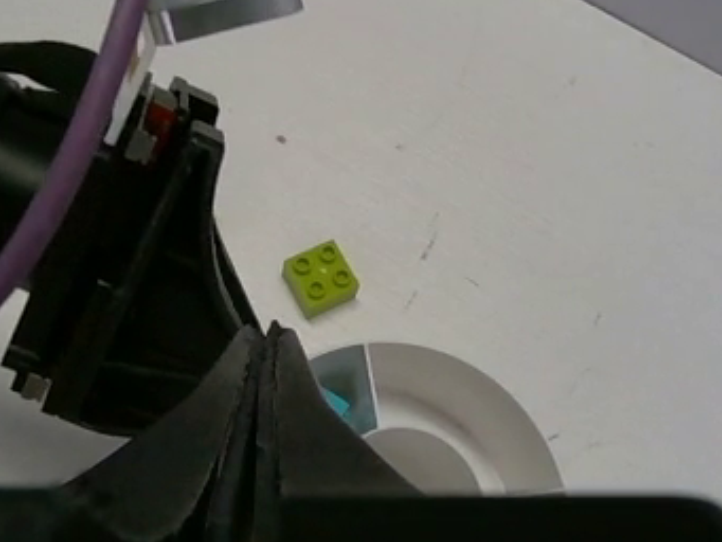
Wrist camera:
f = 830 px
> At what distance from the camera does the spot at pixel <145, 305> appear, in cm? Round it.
25 centimetres
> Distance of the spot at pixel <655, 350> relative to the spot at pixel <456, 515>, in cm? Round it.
49 centimetres
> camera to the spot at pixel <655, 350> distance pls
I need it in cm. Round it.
49 centimetres
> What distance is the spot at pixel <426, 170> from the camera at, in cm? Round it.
52 centimetres
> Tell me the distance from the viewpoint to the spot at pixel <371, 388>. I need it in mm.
359 millimetres
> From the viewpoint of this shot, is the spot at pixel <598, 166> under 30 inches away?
yes
